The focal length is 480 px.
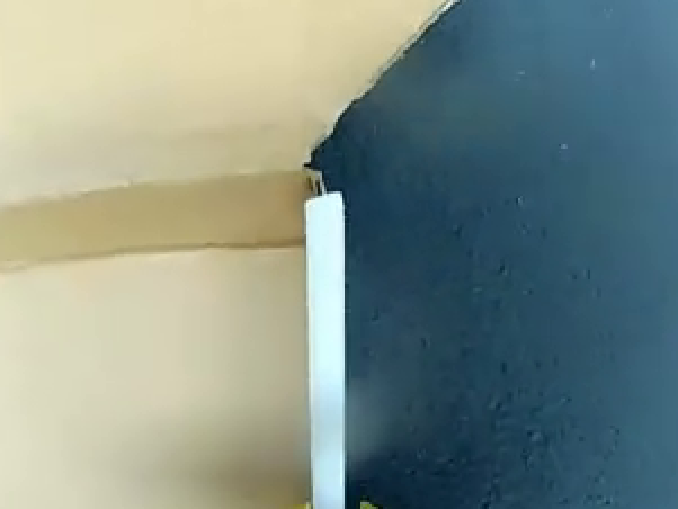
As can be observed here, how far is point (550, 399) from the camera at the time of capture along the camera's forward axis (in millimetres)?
105

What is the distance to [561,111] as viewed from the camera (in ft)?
0.373

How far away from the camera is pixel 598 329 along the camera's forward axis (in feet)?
0.349

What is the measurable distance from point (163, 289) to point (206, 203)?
0.024 meters

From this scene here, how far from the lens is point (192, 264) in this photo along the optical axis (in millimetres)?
113

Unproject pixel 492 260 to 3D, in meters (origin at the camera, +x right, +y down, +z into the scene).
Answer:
(0.037, 0.001, 0.110)

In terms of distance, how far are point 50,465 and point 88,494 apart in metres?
0.015

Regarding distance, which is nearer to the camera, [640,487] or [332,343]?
[332,343]

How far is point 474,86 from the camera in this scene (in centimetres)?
11.6

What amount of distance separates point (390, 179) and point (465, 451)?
6.9 cm

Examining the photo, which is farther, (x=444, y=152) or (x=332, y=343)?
(x=444, y=152)

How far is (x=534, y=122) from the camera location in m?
0.114

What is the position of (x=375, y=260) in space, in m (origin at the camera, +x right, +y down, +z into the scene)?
(0.008, 0.001, 0.112)

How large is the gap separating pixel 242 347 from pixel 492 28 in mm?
109

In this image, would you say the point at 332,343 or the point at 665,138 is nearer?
the point at 332,343

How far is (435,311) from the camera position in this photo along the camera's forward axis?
0.360ft

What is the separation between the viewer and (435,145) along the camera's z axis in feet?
0.376

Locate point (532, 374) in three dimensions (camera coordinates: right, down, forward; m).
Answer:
(0.048, 0.028, 0.106)

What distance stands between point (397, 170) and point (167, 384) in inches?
3.05

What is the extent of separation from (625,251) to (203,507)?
129 mm

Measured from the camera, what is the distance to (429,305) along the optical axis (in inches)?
4.33
